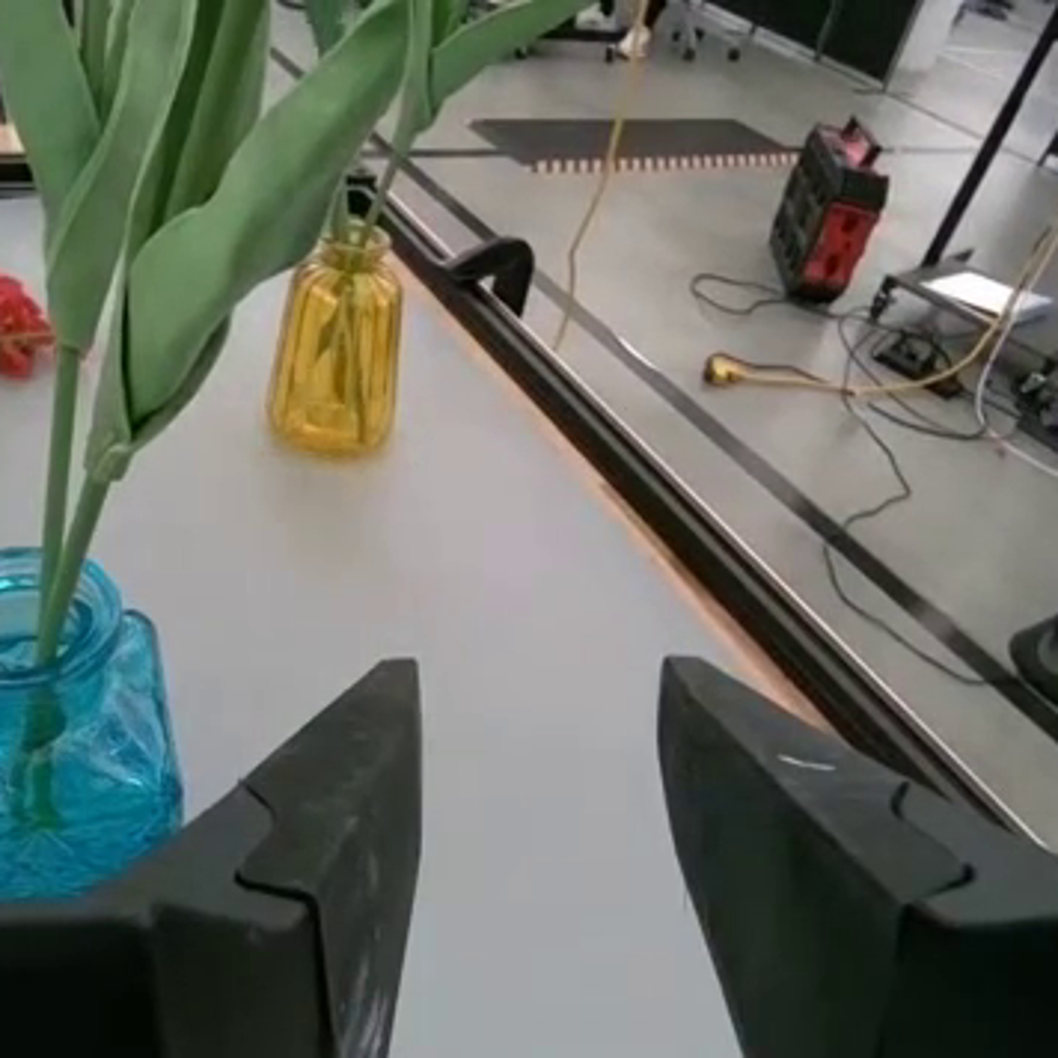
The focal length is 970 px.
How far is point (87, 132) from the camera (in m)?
0.186
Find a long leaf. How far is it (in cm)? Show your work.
Position in the image: (236, 239)
Edges: (225, 176), (310, 246)
Size in the image = √((310 − 225)² + (246 − 176)²) = 110 px
True size ≈ 1.3 cm
Depth = focal length × true size / size in the image = 970 × 1.3 / 110 = 11.5 cm
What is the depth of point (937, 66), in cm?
582.9
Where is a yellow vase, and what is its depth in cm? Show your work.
Position in the image: (334, 372)
Edges: (328, 453), (343, 237)
Size in the image = √((343 − 328)² + (453 − 237)²) = 217 px
True size ≈ 10.8 cm
Depth = focal length × true size / size in the image = 970 × 10.8 / 217 = 48.3 cm
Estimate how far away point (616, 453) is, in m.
0.543
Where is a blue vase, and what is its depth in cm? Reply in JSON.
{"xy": [31, 759], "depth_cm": 22.6}
